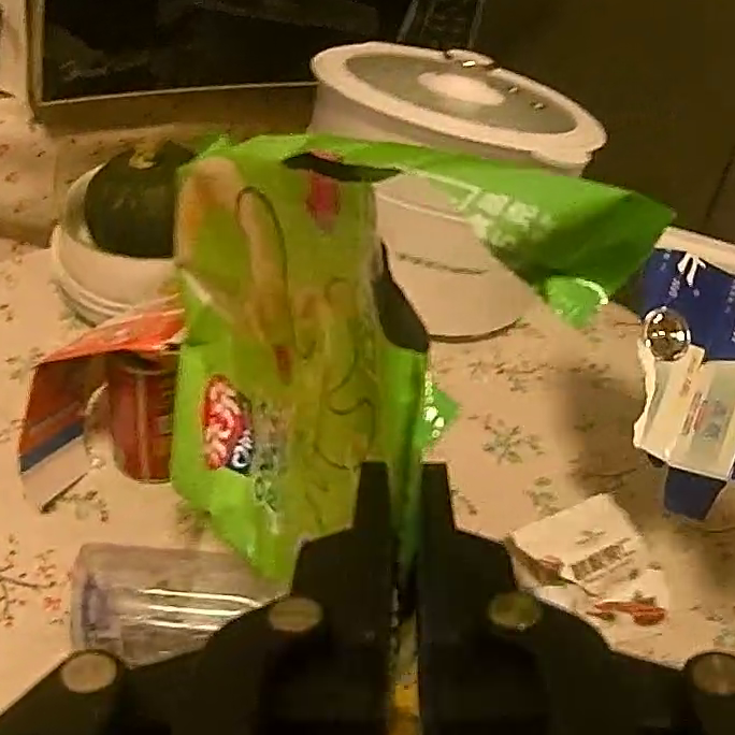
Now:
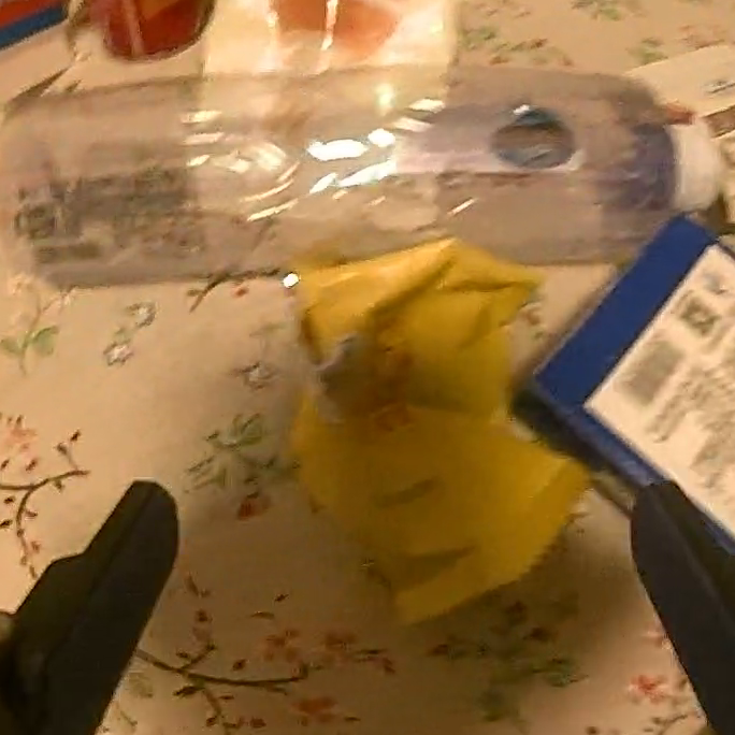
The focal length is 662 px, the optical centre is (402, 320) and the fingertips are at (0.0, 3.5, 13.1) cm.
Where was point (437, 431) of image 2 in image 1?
out of view
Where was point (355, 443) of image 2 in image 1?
out of view
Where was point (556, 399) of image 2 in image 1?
out of view
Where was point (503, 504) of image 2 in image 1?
out of view
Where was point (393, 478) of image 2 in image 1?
out of view
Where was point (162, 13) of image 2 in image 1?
[167, 454]
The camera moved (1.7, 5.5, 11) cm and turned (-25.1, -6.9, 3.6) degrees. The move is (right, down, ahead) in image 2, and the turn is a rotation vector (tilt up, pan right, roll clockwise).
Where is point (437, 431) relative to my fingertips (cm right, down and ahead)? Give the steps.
In image 1: out of view, so can't triangulate
Depth ≈ 15.7 cm
Right of the camera = (x - centre x) * depth / focal length = (437 - 402) * 15.7 / 662 = 0.8 cm
Down from the camera = (y - centre y) * depth / focal length = (431 - 320) * 15.7 / 662 = 2.6 cm
From the fingertips = (right, down, depth) - fingertips = (0.8, 2.6, 15.7) - (0.0, 3.5, 13.1) = (0.8, -0.9, 2.6) cm
If I closed now, would that point be between the fingertips? no
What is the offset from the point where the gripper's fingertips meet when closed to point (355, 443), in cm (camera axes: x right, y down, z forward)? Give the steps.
In image 1: out of view, so can't triangulate
Depth ≈ 15.1 cm
Right of the camera = (x - centre x) * depth / focal length = (355 - 402) * 15.1 / 662 = -1.1 cm
Down from the camera = (y - centre y) * depth / focal length = (443 - 320) * 15.1 / 662 = 2.8 cm
From the fingertips = (right, down, depth) - fingertips = (-1.1, 2.8, 15.1) - (0.0, 3.5, 13.1) = (-1.1, -0.7, 2.0) cm
If I closed now, would that point be between the fingertips? no
